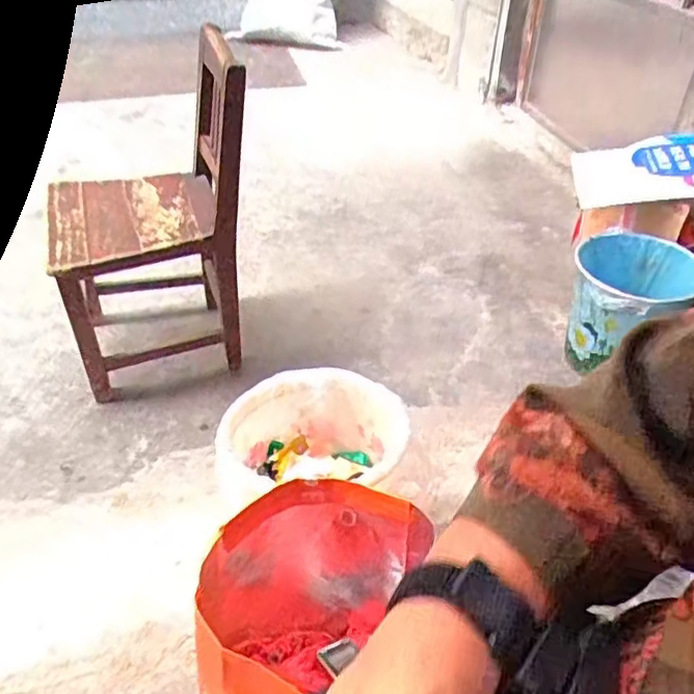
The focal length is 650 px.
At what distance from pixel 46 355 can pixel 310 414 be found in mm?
664

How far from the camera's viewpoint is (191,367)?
120.7 centimetres

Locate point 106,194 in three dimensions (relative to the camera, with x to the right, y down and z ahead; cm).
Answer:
(-42.1, -26.7, 114.1)

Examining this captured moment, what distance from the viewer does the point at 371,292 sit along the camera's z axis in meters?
1.356

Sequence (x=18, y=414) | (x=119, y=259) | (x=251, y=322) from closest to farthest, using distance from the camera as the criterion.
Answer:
(x=119, y=259) < (x=18, y=414) < (x=251, y=322)

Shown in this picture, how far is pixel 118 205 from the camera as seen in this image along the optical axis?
3.647 ft

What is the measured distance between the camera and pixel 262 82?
2693 millimetres

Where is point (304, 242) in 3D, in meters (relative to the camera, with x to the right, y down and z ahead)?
(-0.102, -0.253, 1.577)

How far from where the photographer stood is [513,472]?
0.304 m

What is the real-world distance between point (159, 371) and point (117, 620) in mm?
464

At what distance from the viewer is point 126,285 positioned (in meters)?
1.337

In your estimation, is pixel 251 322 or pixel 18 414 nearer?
pixel 18 414

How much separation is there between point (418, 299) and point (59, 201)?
70.1 centimetres

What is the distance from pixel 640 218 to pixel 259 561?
892 mm

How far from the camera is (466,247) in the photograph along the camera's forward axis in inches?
57.49

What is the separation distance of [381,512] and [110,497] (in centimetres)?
53.6

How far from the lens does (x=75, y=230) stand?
105.9cm

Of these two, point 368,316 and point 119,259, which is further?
point 368,316

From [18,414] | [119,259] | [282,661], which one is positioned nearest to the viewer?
[282,661]

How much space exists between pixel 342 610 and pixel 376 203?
1.148m

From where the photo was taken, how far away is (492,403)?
112.6 cm

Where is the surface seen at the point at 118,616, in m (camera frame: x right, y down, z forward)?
(-0.301, 0.356, 0.859)
